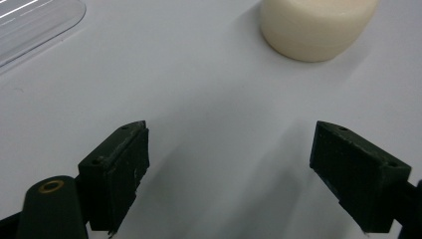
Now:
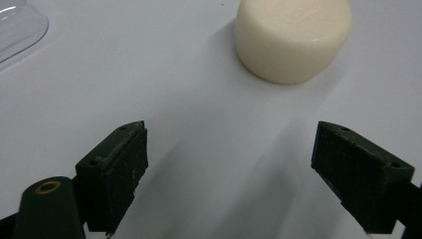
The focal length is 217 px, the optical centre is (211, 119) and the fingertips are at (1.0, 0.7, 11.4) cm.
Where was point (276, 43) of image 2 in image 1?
[304, 17]
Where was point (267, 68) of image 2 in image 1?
[292, 44]
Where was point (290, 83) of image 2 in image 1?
[314, 60]
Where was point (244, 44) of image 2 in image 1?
[270, 21]
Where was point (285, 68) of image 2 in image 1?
[310, 43]
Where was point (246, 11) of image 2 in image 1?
out of view
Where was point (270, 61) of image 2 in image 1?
[296, 36]
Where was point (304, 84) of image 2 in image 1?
[327, 63]
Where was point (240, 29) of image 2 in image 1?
[266, 6]
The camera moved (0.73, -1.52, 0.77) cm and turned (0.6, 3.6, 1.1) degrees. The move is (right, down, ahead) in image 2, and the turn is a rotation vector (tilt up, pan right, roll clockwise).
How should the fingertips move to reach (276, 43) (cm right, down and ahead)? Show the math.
Same point in image 1: (304, 17)
Lens distortion: small
Without the rotation = (304, 17) rotated by (-0.6, -3.6, -1.1) degrees = (286, 21)
Shift in y = 21 − 43 = -22 px
Pixels from centre = 21 − 119 = -98 px
Depth = (focal length × move down − pixels from centre × move ahead) / shift = (217 × (-1.52) − (-98) × 0.77) / (-22) = (-329.84 − (-75.46)) / (-22) = -254.38 / (-22) = 11.6 cm
Right of the camera = (x − centre x) × depth / focal length = (276 − 211) × 11.6 / 217 = 3.5 cm
Down from the camera = (y − centre y) × depth / focal length = (43 − 119) × 11.6 / 217 = -4.1 cm
Offset = (right, down, depth) − fingertips = (3.5, -4.1, 11.6) − (1.0, 0.7, 11.4) = (2.5, -4.8, 0.2) cm
Between the fingers? no
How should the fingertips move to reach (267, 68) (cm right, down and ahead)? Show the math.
Same point in image 1: (292, 44)
Lens distortion: small
Without the rotation = (292, 44) rotated by (-0.6, -3.6, -1.1) degrees = (275, 47)
Shift in y = 47 − 68 = -21 px
Pixels from centre = 47 − 119 = -72 px
Depth = (focal length × move down − pixels from centre × move ahead) / shift = (217 × (-1.52) − (-72) × 0.77) / (-21) = (-329.84 − (-55.44)) / (-21) = -274.4 / (-21) = 13.1 cm
Right of the camera = (x − centre x) × depth / focal length = (267 − 211) × 13.1 / 217 = 3.4 cm
Down from the camera = (y − centre y) × depth / focal length = (68 − 119) × 13.1 / 217 = -3.1 cm
Offset = (right, down, depth) − fingertips = (3.4, -3.1, 13.1) − (1.0, 0.7, 11.4) = (2.4, -3.8, 1.7) cm
Between the fingers? no
